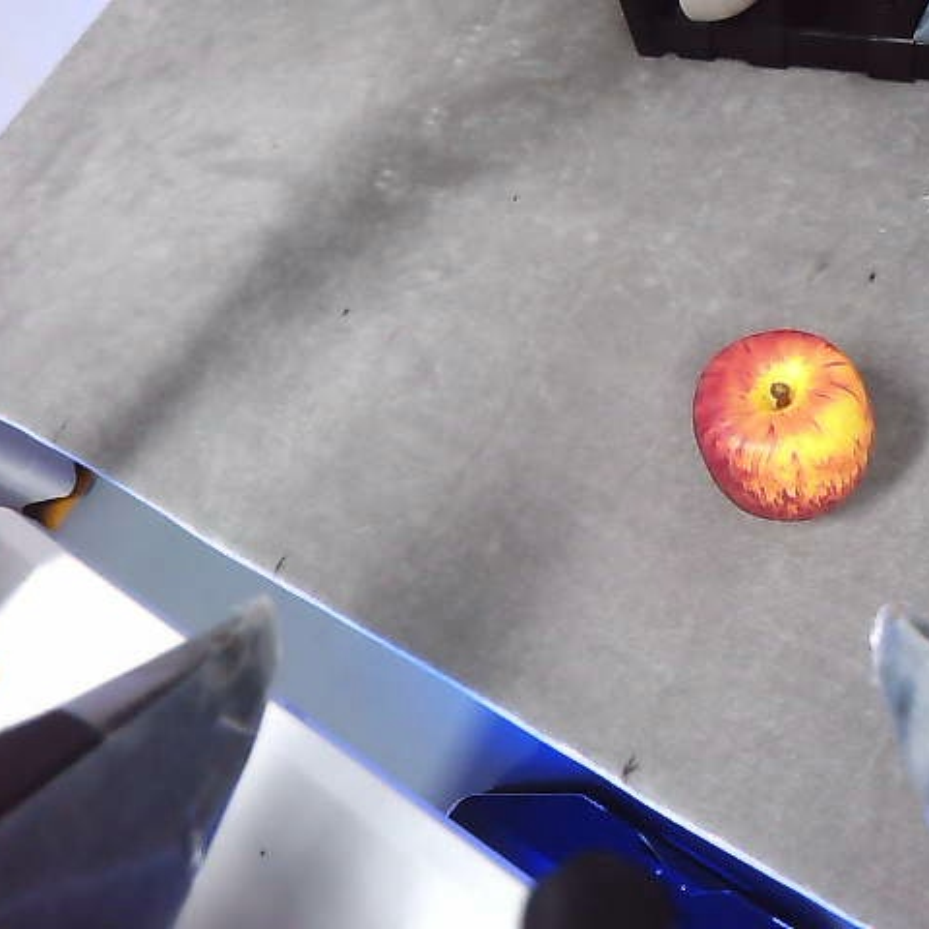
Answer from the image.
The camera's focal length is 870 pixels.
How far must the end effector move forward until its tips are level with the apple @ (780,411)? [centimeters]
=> 20.0 cm.
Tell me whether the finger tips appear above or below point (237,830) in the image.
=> Above.
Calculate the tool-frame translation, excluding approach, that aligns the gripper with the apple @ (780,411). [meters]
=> 0.076 m right, 0.030 m down.
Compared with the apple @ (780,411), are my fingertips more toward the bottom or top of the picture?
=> Bottom.
